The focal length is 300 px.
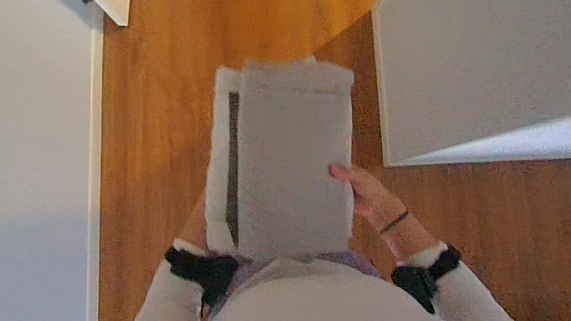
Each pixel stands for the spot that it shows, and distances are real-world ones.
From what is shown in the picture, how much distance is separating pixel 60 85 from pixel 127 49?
0.38 meters

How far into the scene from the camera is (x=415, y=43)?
3.658ft

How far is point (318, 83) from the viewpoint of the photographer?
1.328 ft

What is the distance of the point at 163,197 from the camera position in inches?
54.47

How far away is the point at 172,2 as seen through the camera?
152.2 centimetres

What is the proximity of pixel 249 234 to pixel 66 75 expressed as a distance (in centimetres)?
132.6

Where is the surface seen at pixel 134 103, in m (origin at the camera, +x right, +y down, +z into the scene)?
(-0.751, -0.286, 1.478)

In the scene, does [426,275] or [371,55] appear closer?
[426,275]

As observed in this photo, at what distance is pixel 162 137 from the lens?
4.704 ft

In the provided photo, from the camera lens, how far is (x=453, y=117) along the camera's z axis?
0.98 m

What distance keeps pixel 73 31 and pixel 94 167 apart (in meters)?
0.60

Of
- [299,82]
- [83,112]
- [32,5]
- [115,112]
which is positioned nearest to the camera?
[299,82]

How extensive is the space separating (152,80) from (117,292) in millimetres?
1015

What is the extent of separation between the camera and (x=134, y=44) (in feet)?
4.92

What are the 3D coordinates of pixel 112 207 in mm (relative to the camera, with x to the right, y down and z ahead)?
(-815, 222, 1399)

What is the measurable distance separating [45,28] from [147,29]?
1.442 feet

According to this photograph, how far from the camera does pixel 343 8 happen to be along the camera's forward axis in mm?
1507

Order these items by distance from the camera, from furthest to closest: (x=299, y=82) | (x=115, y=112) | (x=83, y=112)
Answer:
(x=115, y=112), (x=83, y=112), (x=299, y=82)

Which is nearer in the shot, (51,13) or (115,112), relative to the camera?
(51,13)

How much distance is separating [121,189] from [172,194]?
24.5 centimetres

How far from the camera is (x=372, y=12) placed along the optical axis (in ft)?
4.86

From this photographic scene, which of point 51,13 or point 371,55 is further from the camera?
point 371,55

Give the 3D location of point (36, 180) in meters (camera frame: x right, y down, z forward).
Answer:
(-0.922, 0.074, 1.099)
